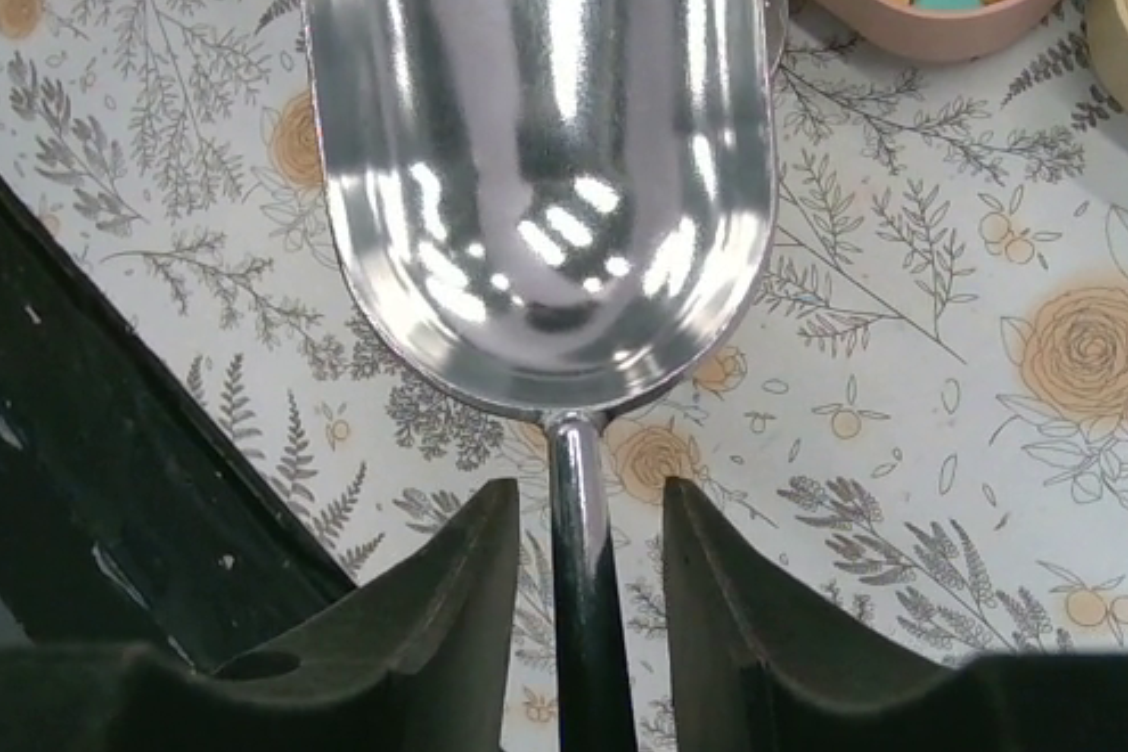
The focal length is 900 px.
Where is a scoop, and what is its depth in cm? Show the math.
Position in the image: (541, 101)
Opposite edges: (366, 315), (758, 273)
Size in pixels = √((758 - 366)² + (315 - 273)²) = 394 px
Actual size ≈ 6.1 cm
Depth = focal length × actual size / size in pixels = 900 × 6.1 / 394 = 13.9 cm
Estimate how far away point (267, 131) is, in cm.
36.1
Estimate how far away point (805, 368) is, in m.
0.296
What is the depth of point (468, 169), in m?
0.133
